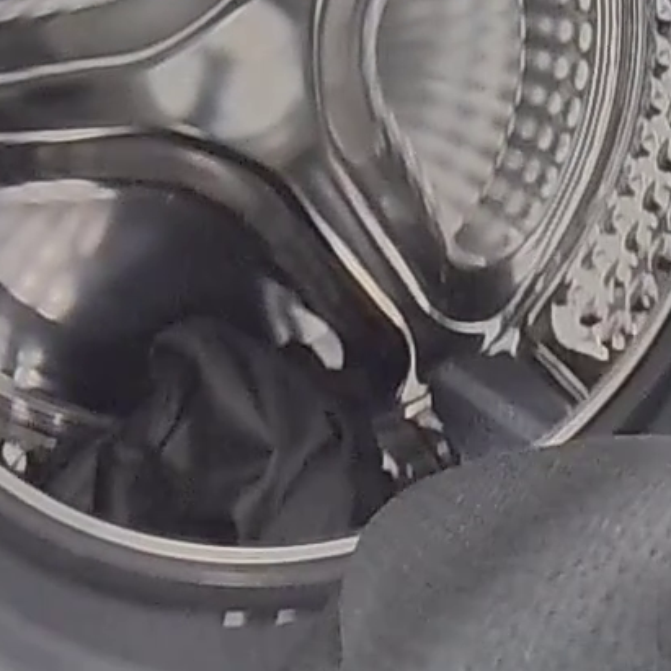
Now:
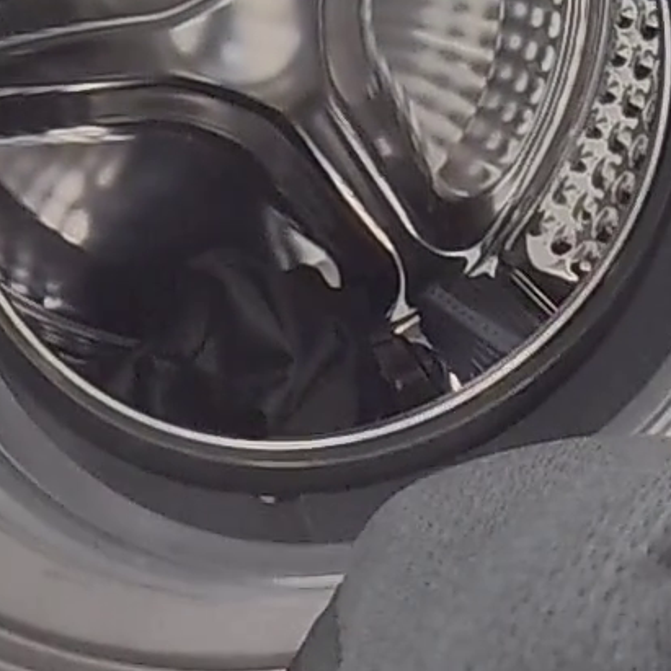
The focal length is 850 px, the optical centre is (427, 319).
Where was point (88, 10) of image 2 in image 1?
[62, 50]
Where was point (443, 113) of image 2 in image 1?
[458, 173]
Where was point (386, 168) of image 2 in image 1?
[394, 234]
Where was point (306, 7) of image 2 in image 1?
[301, 50]
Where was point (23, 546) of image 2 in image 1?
out of view
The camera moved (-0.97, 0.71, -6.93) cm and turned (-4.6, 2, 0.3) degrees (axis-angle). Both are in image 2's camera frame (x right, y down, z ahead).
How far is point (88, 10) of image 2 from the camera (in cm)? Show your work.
In image 1: (62, 50)
Lens distortion: too large to triangulate
Depth by eye ≈ 46.5 cm
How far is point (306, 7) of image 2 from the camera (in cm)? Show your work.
In image 1: (301, 50)
Lens distortion: too large to triangulate
Depth by eye ≈ 49.9 cm
